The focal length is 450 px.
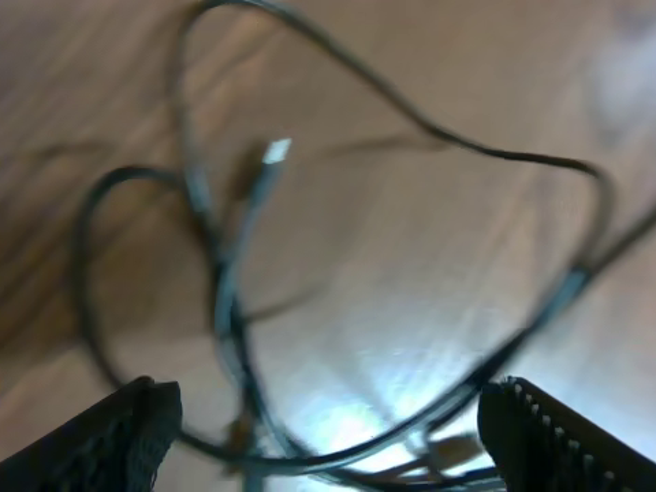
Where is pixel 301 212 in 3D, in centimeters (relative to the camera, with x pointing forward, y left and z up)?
(24.0, 1.4, 1.8)

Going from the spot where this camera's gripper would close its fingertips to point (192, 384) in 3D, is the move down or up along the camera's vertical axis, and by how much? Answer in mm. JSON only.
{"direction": "down", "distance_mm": 33}

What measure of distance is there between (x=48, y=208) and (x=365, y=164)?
0.16m

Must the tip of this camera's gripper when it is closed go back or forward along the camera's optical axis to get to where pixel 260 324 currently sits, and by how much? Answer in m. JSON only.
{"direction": "forward", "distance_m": 0.131}

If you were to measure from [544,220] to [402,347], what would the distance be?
125 mm

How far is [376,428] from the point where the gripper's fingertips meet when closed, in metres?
0.15

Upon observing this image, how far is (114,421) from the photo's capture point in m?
0.08

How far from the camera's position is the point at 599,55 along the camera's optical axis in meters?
0.31

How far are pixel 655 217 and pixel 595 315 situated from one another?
3.47 inches

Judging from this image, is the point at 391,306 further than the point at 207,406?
Yes

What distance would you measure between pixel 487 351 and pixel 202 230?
173mm

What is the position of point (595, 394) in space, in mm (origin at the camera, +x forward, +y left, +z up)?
(270, -165, -92)

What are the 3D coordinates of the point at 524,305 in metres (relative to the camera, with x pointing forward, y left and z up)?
(0.266, -0.118, -0.036)

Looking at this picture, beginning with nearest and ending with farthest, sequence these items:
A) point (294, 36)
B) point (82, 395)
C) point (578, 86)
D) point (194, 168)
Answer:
point (82, 395) < point (194, 168) < point (294, 36) < point (578, 86)

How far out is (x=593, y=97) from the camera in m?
0.30

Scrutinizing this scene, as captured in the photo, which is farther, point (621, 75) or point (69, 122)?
point (621, 75)

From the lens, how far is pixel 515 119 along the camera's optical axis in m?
0.28

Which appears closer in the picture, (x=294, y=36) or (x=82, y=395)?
(x=82, y=395)

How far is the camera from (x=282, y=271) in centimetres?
23.3

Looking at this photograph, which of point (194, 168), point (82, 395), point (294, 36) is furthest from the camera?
point (294, 36)

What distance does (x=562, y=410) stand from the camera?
0.255 ft

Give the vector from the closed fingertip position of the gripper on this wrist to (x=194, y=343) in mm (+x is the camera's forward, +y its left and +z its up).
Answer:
(122, 65, -14)

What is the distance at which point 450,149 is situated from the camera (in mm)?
268

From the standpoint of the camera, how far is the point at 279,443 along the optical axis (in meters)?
0.22

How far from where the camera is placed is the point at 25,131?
21.1cm

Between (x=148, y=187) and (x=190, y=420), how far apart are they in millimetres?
115

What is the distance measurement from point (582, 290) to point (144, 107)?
0.28 m
